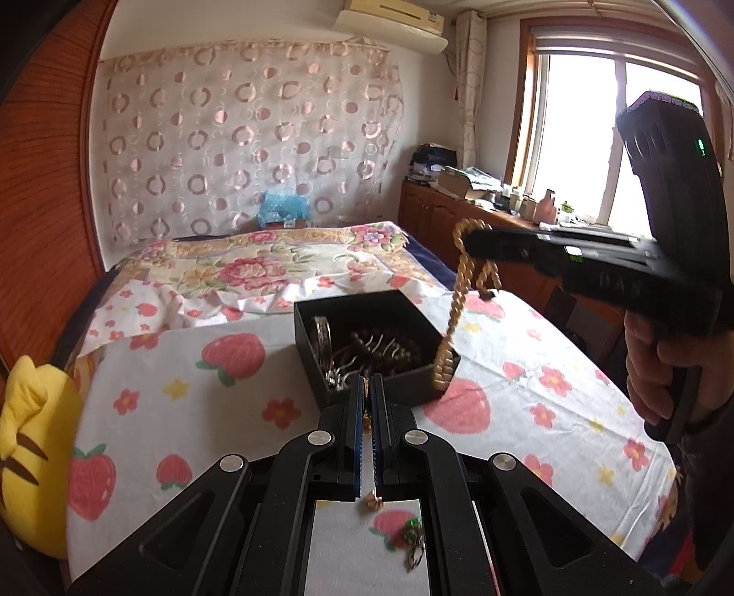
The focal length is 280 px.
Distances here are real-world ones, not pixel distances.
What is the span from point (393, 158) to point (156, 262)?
186.4 cm

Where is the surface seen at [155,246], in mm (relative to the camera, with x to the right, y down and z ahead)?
(-1022, -316, 1060)

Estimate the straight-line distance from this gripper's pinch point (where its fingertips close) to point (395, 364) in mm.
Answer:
154

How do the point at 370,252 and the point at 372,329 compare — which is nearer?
the point at 372,329

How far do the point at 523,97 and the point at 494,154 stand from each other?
0.537 metres

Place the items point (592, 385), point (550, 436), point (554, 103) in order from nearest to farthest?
point (550, 436), point (592, 385), point (554, 103)

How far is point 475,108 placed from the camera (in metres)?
1.648

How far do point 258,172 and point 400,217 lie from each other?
1.230 m

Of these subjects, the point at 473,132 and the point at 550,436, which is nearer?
the point at 550,436

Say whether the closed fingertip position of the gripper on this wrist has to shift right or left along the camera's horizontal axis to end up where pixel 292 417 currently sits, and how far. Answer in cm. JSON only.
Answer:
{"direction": "left", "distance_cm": 6.7}

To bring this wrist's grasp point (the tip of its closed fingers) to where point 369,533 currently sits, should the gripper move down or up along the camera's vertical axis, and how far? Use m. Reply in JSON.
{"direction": "down", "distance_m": 0.126}

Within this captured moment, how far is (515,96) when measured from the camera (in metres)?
1.373

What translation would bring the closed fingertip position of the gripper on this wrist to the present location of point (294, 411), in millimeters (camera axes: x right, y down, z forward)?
(-66, 58, 113)

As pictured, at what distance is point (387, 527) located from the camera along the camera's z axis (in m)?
0.163

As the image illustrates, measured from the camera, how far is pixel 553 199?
1275mm

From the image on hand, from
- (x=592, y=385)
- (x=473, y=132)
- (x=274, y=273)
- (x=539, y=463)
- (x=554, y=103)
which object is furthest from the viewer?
(x=473, y=132)

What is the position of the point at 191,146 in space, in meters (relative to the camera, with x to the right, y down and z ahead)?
(-1.172, -1.109, 1.381)

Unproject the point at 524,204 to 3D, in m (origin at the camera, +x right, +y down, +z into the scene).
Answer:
(1.032, -0.701, 1.545)

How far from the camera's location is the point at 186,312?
0.753 metres

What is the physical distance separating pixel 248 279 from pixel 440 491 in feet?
3.429

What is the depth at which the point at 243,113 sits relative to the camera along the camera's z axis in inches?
55.88

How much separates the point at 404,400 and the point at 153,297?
922mm

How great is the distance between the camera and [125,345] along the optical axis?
0.872 feet

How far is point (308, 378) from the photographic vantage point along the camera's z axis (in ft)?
0.920

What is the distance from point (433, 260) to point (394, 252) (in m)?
0.188

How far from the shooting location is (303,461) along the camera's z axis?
0.067 metres

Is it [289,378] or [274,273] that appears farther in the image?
[274,273]
